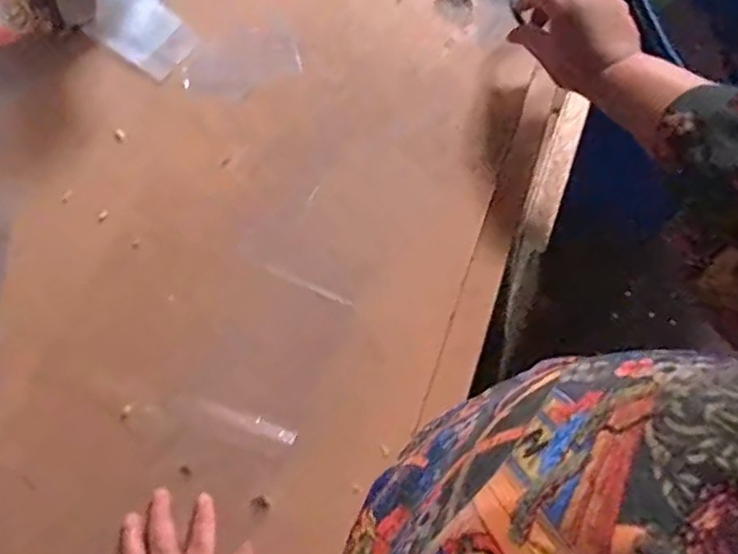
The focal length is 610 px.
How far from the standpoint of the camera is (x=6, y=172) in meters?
0.539

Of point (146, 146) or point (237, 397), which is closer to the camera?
point (237, 397)

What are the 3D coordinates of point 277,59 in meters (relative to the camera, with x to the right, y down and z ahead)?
(-0.090, -0.213, 0.577)

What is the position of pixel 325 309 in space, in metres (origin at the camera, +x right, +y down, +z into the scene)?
(-0.038, 0.027, 0.520)

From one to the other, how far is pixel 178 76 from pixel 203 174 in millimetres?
113

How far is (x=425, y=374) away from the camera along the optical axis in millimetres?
497

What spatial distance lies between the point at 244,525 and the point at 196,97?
1.247ft

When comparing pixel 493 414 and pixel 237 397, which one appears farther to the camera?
pixel 237 397

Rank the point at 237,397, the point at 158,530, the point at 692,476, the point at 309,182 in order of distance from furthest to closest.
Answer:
1. the point at 309,182
2. the point at 237,397
3. the point at 158,530
4. the point at 692,476

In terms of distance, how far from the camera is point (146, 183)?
1.767 feet

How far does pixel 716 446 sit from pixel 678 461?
0.011 m

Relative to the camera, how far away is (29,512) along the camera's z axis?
453 millimetres

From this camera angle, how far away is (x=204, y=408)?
1.603ft

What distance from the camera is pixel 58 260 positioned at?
20.60 inches

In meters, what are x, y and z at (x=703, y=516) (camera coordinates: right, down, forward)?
(0.089, 0.063, 0.173)

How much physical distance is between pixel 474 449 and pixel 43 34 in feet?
1.872

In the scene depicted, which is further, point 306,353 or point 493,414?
point 306,353

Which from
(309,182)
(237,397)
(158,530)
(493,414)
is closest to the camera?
(493,414)

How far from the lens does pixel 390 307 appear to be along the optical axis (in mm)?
520

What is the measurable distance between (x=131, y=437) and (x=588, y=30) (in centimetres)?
47.9

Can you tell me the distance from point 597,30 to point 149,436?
47.2cm

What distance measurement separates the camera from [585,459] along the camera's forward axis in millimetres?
199

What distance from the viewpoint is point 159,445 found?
0.475 m
